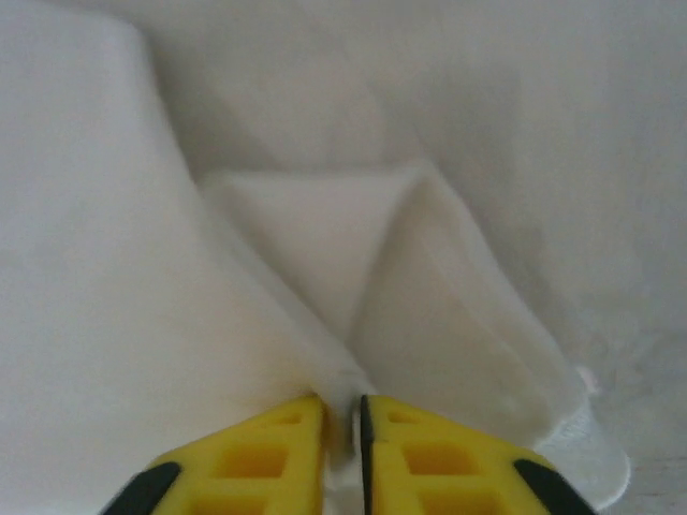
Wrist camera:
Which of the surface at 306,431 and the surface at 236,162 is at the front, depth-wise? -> The surface at 306,431.
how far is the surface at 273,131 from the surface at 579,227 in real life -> About 6.8 cm apart.
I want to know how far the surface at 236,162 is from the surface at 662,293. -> 9.6 cm or so.
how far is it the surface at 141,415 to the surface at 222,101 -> 8.2 cm
